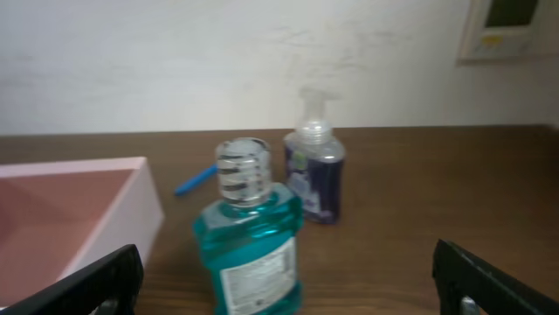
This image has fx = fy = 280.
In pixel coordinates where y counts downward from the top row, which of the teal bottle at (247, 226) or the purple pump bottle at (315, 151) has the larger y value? the teal bottle
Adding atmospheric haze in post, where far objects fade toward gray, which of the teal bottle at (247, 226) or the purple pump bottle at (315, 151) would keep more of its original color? the teal bottle
